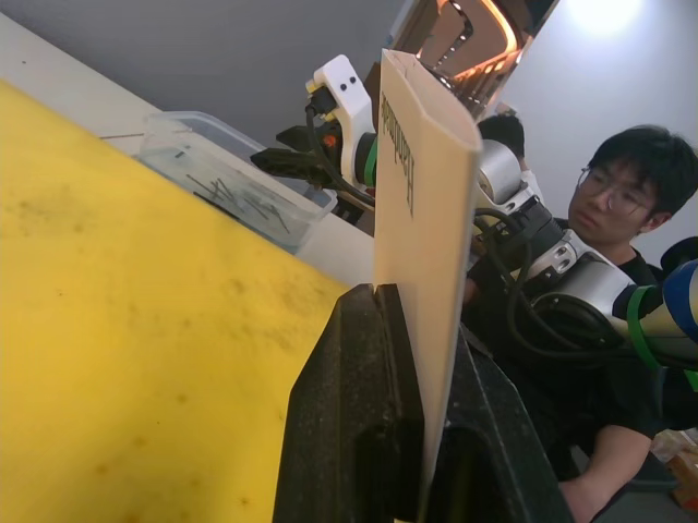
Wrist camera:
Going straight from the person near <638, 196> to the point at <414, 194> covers 100 centimeters.
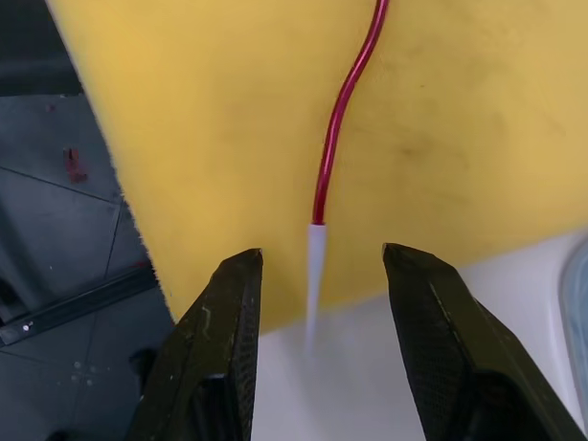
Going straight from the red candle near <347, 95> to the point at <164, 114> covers 5 centimeters.
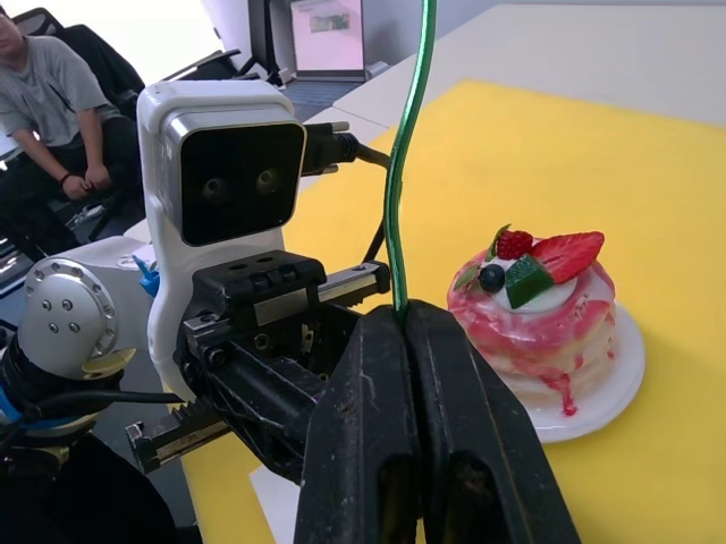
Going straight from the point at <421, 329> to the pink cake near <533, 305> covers 16 centimeters.
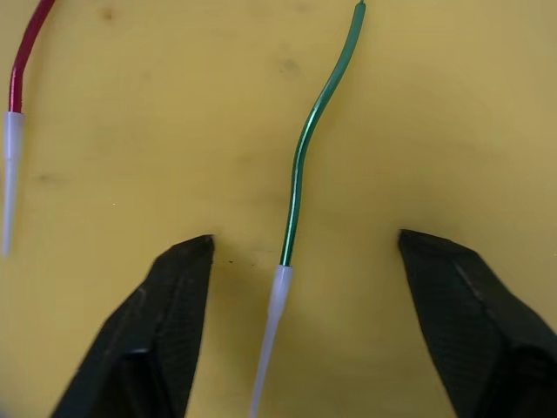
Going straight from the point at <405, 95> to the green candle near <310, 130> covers 3 centimeters.
